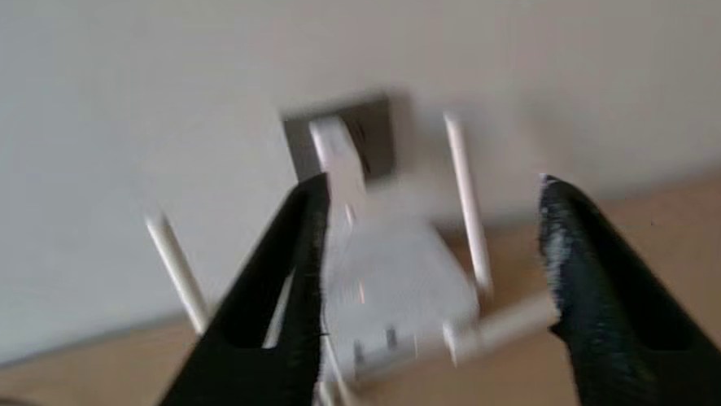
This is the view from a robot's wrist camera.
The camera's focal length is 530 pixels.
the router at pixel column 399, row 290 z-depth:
19.7 in.
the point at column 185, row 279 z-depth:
16.1 in.
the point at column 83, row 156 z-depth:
15.2 in.
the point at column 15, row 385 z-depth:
20.5 in.
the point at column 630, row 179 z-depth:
20.7 in.
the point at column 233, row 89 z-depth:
14.9 in.
